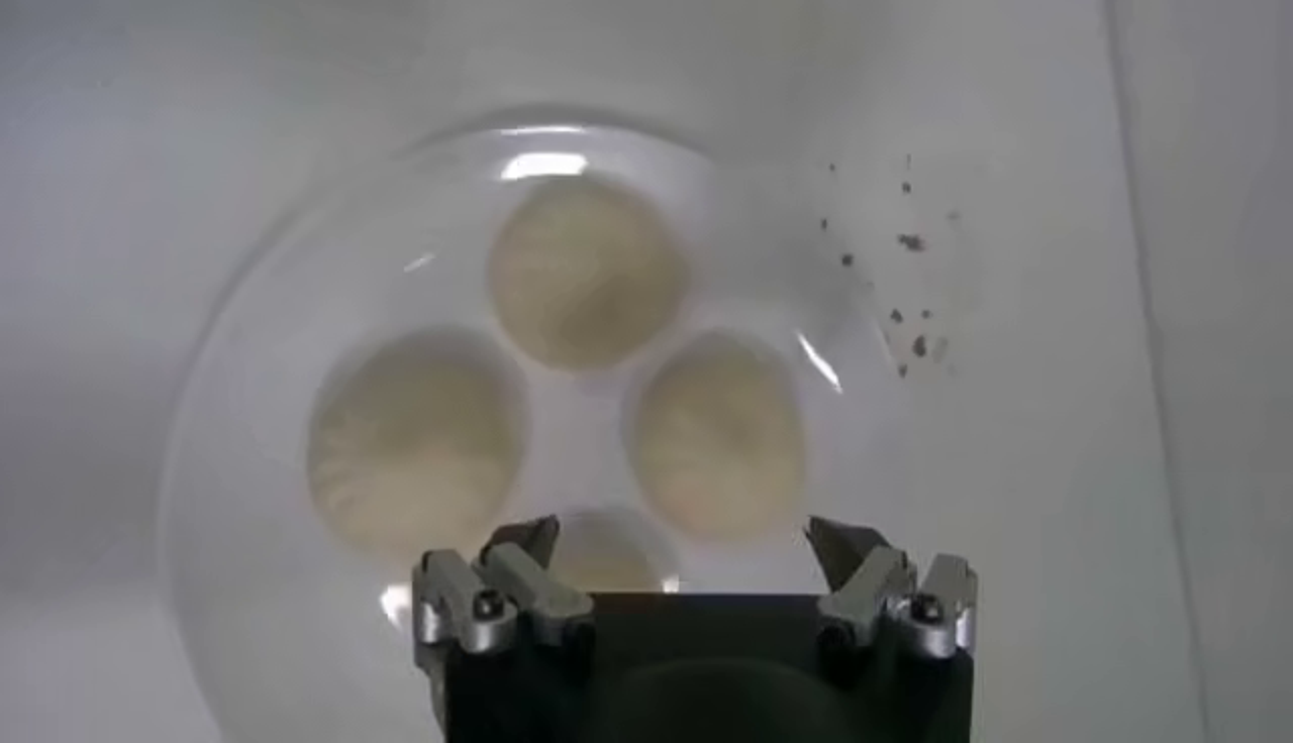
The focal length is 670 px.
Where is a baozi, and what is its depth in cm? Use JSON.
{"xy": [588, 273], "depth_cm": 30.9}
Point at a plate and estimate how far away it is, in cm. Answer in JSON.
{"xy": [243, 406], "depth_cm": 26.8}
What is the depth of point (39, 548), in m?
0.26
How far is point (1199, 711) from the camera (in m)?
0.38
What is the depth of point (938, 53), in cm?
37.2
